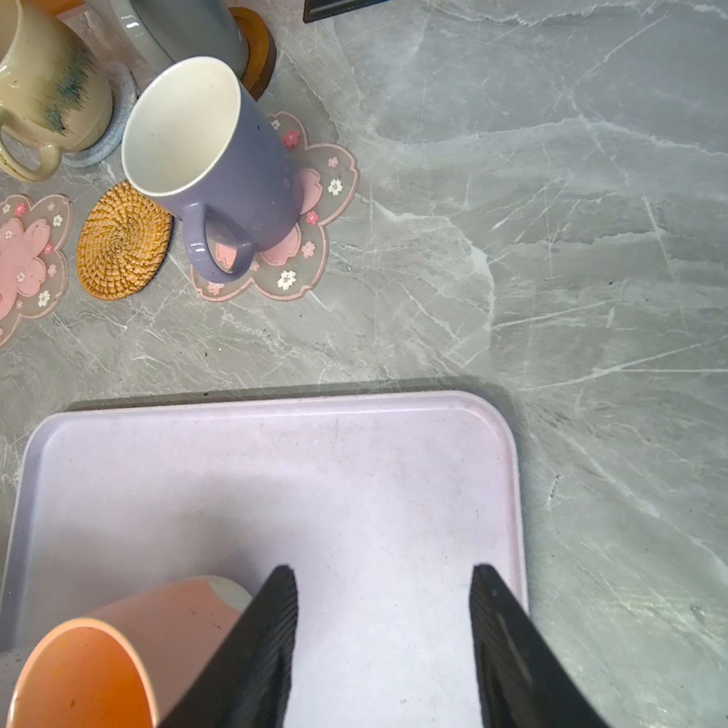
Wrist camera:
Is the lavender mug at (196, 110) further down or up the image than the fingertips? up
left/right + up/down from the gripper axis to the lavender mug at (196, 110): left: 0.128 m, then up: 0.103 m
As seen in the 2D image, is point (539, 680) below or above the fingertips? below
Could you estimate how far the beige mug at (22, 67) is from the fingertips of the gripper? 0.438 m
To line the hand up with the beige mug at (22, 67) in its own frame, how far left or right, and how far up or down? left: 0.282 m, then up: 0.133 m
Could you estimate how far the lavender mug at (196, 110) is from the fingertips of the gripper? 0.299 m
